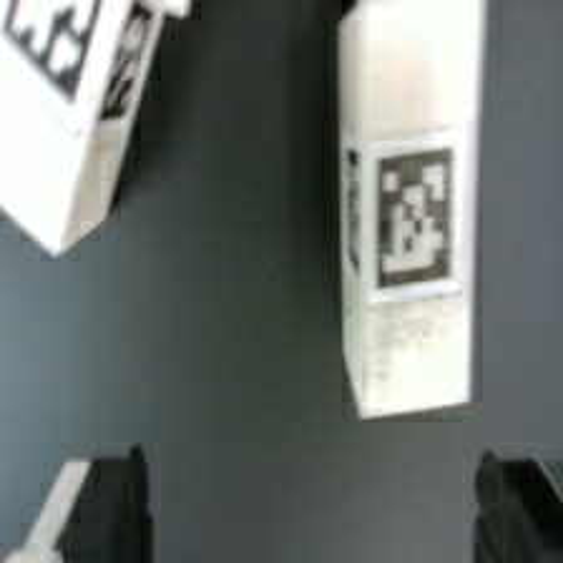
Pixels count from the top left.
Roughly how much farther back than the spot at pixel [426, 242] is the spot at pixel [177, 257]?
~2.8cm
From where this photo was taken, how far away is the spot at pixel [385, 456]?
~14.9cm
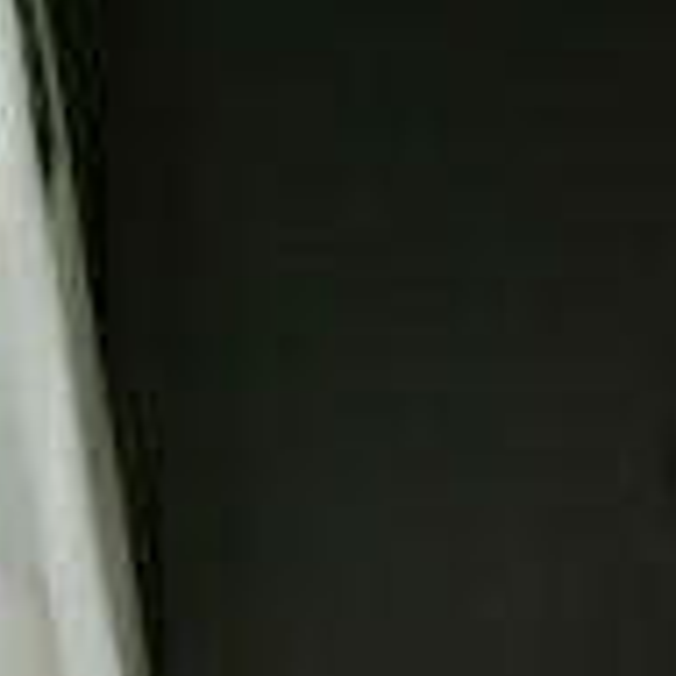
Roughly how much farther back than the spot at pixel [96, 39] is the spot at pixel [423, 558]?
~2.6cm
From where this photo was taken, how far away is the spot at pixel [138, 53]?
~15.3cm
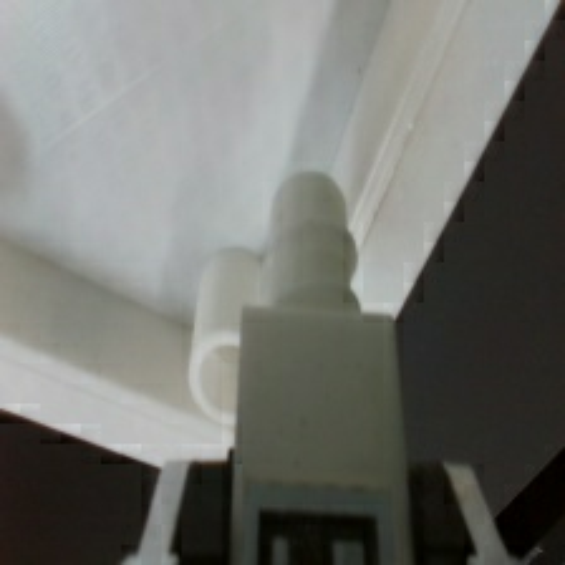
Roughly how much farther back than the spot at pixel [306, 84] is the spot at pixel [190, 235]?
~2.4cm
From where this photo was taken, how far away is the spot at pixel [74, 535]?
~26.4cm
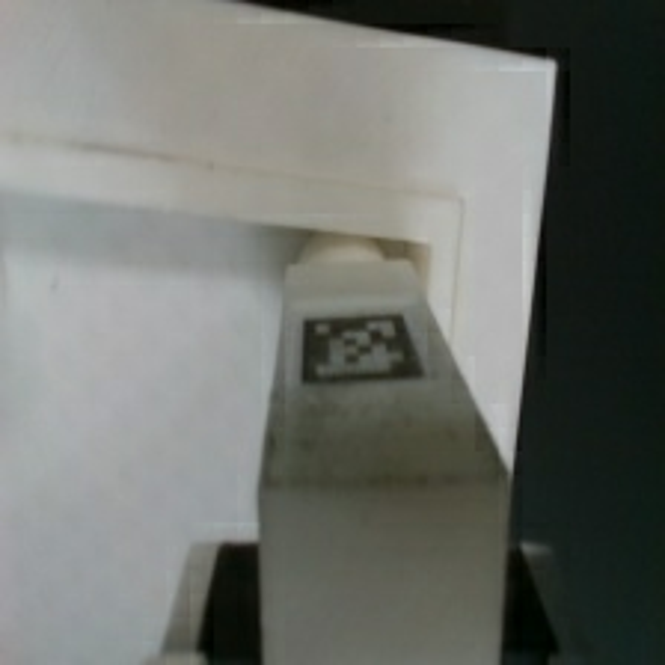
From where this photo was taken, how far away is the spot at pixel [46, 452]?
~14.7cm
